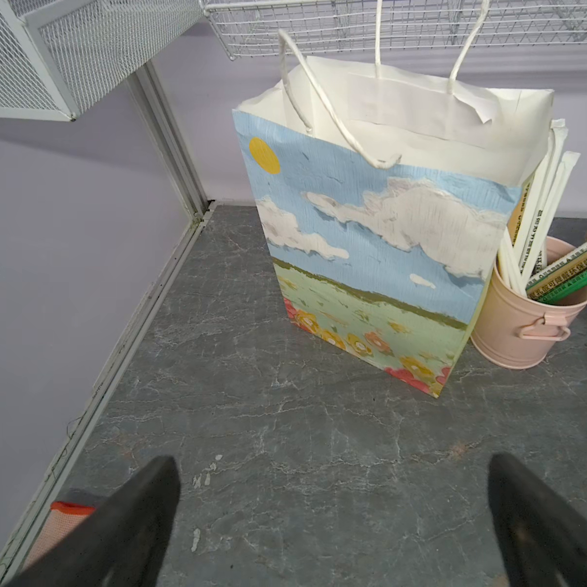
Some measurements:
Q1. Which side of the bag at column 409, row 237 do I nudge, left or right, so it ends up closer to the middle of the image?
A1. Right.

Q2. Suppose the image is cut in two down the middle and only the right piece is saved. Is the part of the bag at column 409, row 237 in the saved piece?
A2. Yes.

